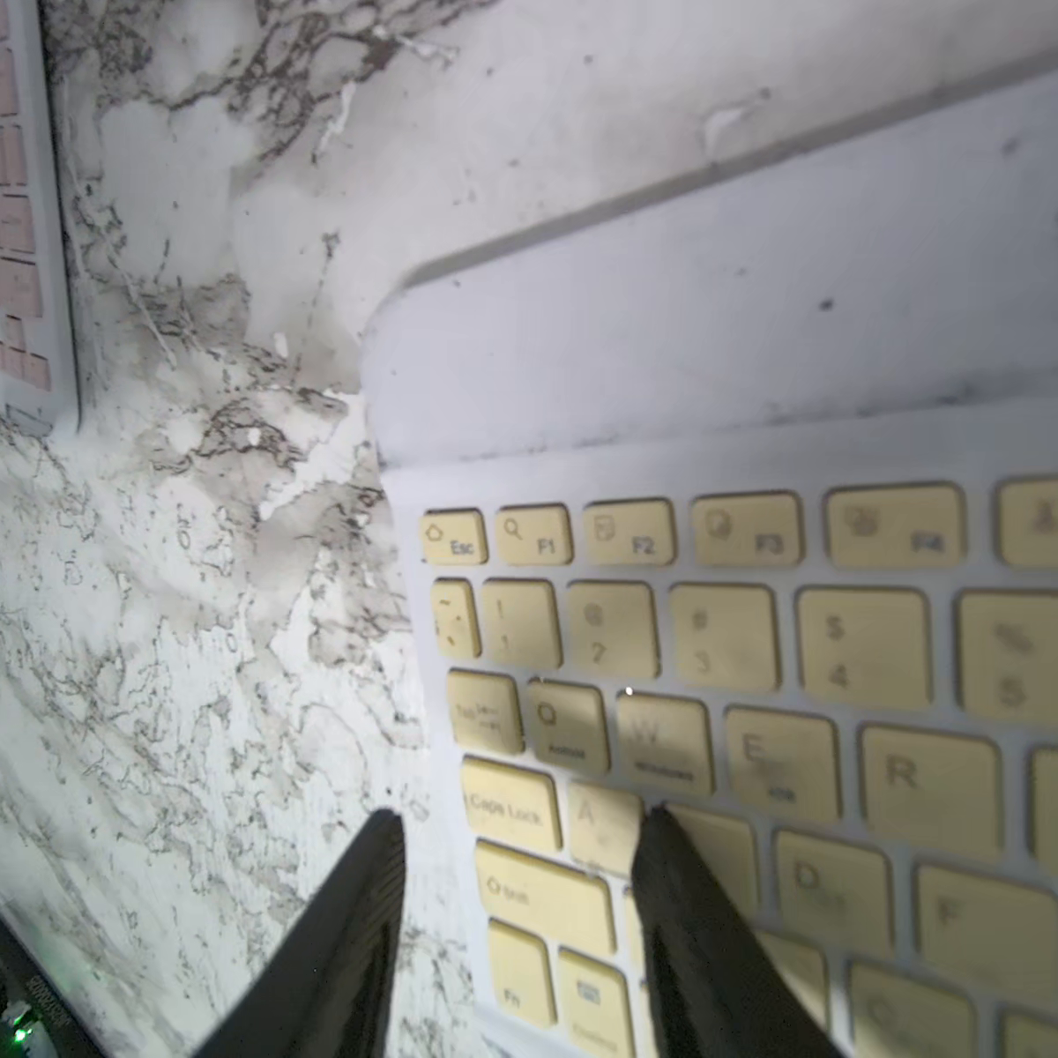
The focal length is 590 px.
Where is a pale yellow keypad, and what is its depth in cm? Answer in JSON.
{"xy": [1046, 648], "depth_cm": 6.7}
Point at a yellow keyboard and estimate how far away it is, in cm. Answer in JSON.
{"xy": [998, 718], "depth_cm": 7.0}
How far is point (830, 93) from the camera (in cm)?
7.1
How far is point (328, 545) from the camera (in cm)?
13.8
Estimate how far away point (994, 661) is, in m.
0.070
